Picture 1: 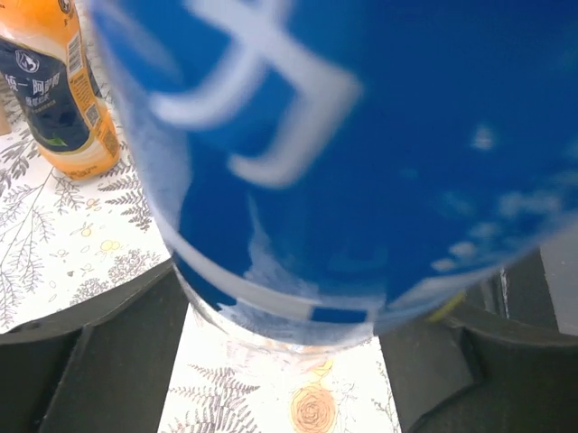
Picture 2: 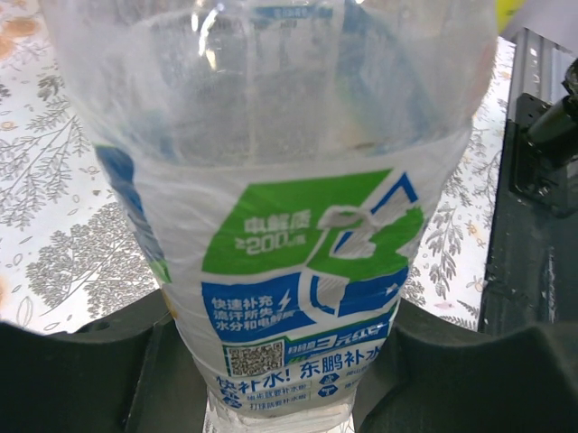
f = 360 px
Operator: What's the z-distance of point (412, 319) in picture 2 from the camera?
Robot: 8.3 centimetres
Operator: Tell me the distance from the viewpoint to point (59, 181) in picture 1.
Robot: 35.0 centimetres
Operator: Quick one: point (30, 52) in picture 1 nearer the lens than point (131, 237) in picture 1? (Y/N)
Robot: Y
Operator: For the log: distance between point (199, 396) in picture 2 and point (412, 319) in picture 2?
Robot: 6.2 centimetres
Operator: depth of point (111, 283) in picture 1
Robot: 30.6 centimetres
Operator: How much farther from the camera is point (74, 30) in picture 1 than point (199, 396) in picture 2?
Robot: 15.3 centimetres
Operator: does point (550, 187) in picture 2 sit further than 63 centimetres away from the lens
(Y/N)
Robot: N
